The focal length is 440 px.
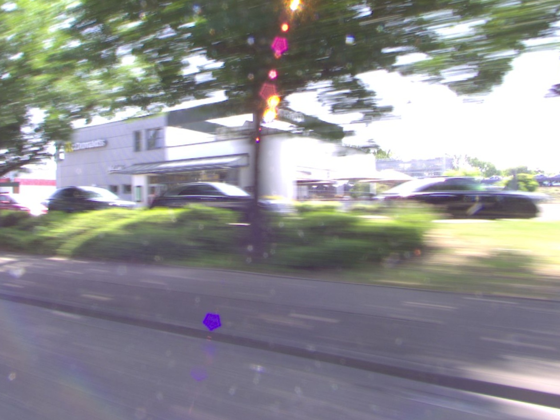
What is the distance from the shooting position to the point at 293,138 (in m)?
10.3

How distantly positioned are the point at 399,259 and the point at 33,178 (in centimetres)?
6861

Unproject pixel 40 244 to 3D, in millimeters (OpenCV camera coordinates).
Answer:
(-6856, 948, 11871)

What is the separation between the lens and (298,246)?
10574 millimetres

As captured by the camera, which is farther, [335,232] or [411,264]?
[335,232]

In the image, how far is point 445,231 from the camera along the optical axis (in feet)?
38.8

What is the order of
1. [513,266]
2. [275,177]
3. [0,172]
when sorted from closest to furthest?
[513,266], [0,172], [275,177]

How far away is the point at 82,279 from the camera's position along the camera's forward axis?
8122 millimetres

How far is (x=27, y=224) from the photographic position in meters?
15.1

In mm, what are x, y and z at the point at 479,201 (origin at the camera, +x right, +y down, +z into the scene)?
(5920, -249, 13751)

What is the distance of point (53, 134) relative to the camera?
15346mm

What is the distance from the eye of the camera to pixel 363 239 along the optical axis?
10.4 metres

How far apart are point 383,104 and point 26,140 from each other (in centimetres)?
1382

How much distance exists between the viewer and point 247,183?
30.8ft

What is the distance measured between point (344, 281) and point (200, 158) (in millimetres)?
25308

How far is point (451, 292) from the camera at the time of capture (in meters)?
6.89

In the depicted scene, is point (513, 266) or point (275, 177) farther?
point (275, 177)

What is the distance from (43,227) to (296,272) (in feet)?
29.0

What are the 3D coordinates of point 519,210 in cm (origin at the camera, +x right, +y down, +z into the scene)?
(708, 0, 1379)

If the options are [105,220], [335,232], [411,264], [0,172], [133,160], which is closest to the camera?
[411,264]

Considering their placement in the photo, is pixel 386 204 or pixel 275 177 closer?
pixel 386 204

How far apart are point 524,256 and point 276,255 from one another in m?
4.98

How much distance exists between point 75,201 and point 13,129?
11.7ft
